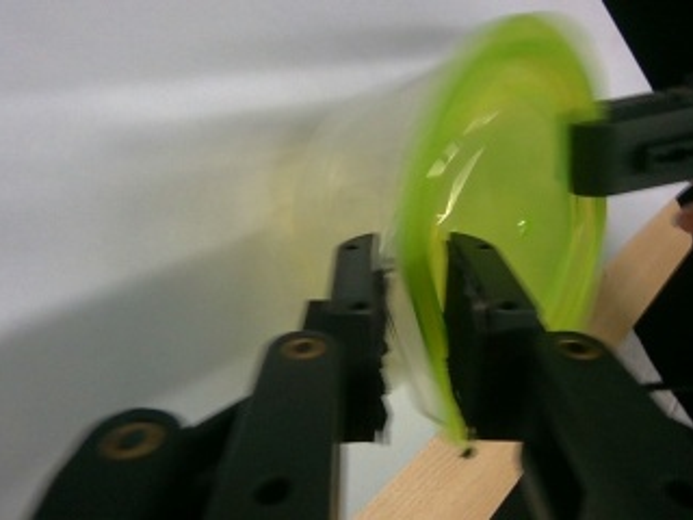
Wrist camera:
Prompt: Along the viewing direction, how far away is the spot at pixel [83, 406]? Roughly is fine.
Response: 12 centimeters

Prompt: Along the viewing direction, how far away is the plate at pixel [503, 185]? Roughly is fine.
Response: 14 centimeters

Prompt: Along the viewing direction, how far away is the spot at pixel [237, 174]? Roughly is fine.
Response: 16 centimeters

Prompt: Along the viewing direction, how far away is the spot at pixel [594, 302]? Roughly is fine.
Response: 30 centimeters

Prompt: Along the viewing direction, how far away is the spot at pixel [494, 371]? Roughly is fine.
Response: 7 centimeters

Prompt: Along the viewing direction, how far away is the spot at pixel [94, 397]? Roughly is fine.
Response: 12 centimeters

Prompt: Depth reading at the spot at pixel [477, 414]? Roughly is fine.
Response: 8 centimeters

